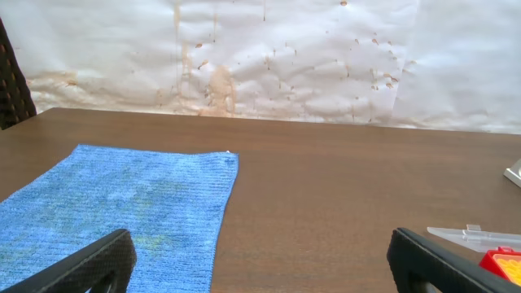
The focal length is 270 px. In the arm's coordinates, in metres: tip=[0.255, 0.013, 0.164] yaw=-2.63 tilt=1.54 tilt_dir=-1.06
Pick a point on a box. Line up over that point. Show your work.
Box: pixel (505, 262)
Where the gripper would land: below the picture
Offset right in the picture ≈ 0.230 m
Offset up in the picture ≈ 0.109 m
Picture right, in the arm's axes = (cos(yaw), sin(yaw)) = (cos(-2.63), sin(-2.63)) = (-0.872, -0.490)
Picture up, in the arm's axes = (-sin(yaw), cos(yaw)) = (0.490, -0.872)
Move = offset right · picture right + offset up · picture up = 0.230 · (-0.872, -0.490) + 0.109 · (0.490, -0.872) = (-0.147, -0.208) m
Goal = tip + move = (0.255, 0.013) + (-0.147, -0.208) = (0.108, -0.195) m
Length of the move = √((-0.147)² + (-0.208)²) = 0.255 m
Lined up to begin with (within 0.02 m)? 0.255 ≥ 0.02, so no
